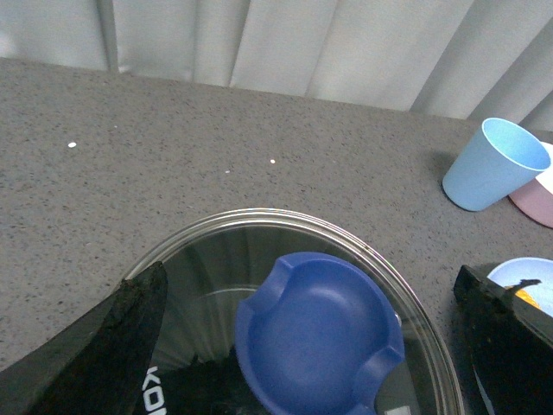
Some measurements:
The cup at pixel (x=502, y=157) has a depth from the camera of 33 cm.
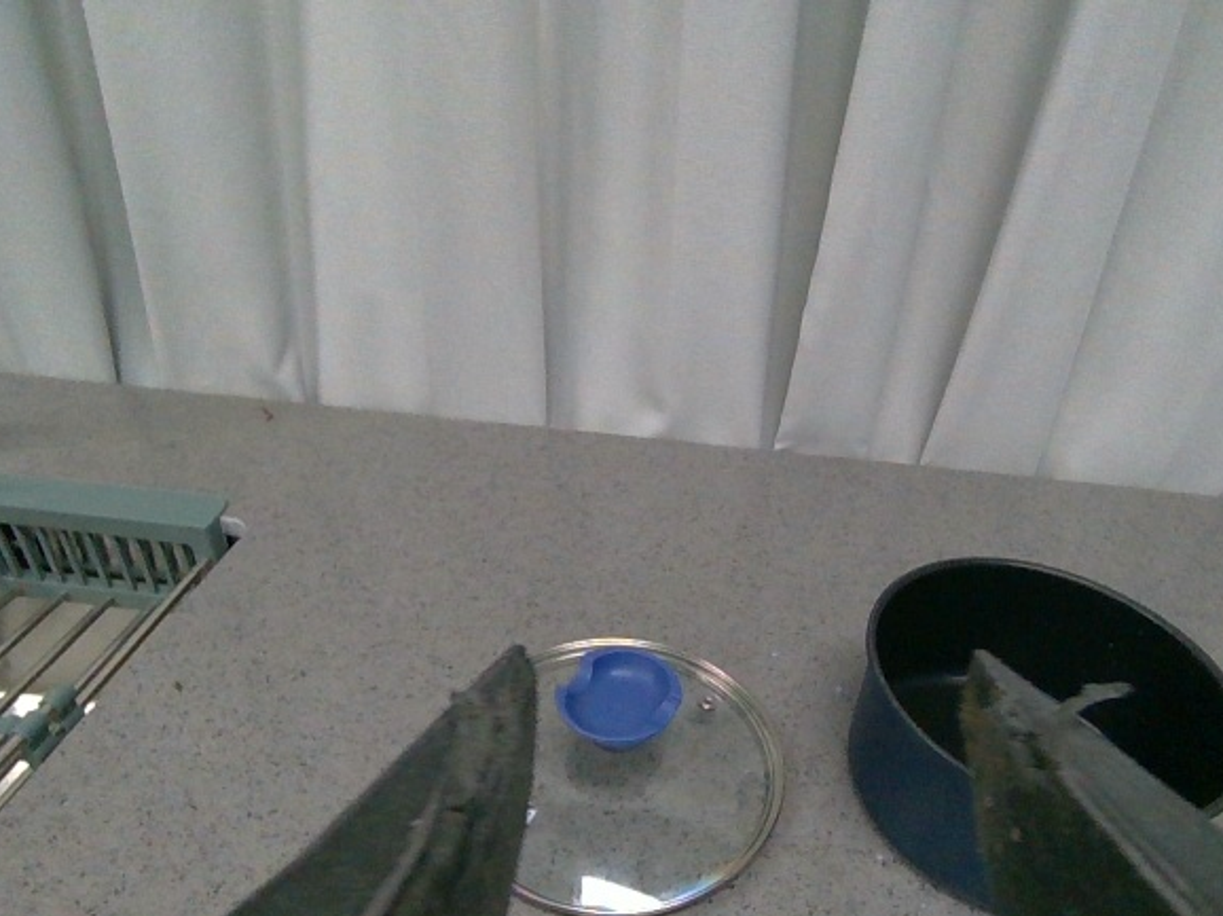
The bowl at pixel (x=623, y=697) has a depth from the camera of 41 cm.
